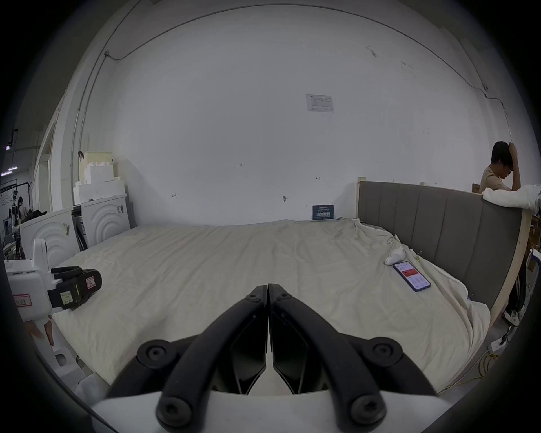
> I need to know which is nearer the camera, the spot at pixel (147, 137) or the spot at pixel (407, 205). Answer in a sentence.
Out of the spot at pixel (147, 137) and the spot at pixel (407, 205), closest to the camera is the spot at pixel (407, 205).
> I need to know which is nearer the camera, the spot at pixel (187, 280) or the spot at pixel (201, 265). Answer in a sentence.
Out of the spot at pixel (187, 280) and the spot at pixel (201, 265), closest to the camera is the spot at pixel (187, 280).
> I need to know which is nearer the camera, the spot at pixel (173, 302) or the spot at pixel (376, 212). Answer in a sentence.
Out of the spot at pixel (173, 302) and the spot at pixel (376, 212), closest to the camera is the spot at pixel (173, 302).
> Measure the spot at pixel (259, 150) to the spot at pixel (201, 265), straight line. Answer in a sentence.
The spot at pixel (259, 150) and the spot at pixel (201, 265) sit about 0.940 m from each other.
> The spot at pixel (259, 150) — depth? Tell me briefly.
The spot at pixel (259, 150) sits 1.174 m from the camera.
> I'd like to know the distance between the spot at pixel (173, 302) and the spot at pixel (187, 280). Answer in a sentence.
Between the spot at pixel (173, 302) and the spot at pixel (187, 280), the distance is 0.118 m.
